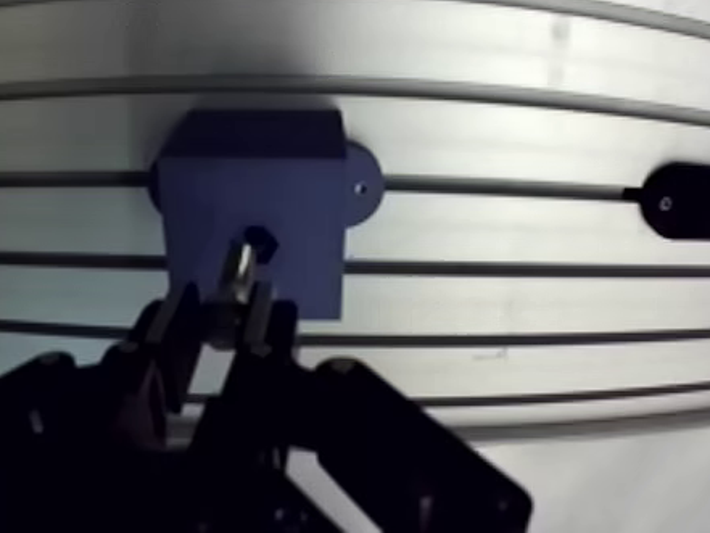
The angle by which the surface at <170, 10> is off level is 0 degrees.
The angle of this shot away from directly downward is 30 degrees.
